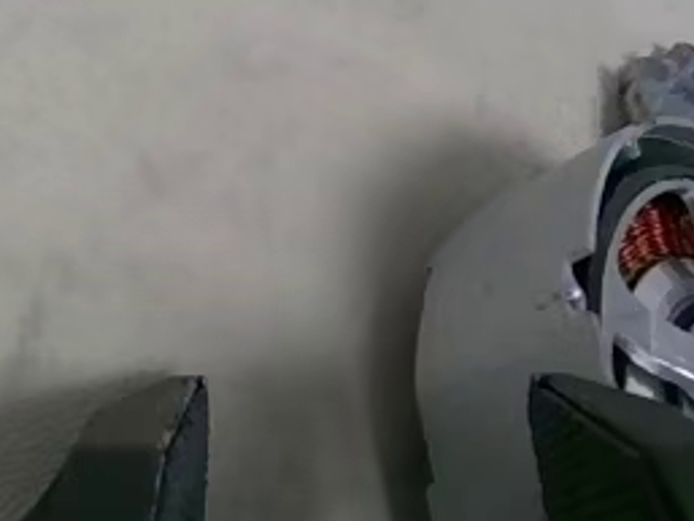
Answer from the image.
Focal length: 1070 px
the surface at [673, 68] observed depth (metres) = 0.208
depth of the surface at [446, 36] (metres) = 0.178
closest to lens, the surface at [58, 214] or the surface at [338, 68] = surface at [58, 214]
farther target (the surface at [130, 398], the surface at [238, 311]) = surface at [238, 311]
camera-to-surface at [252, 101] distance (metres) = 0.139
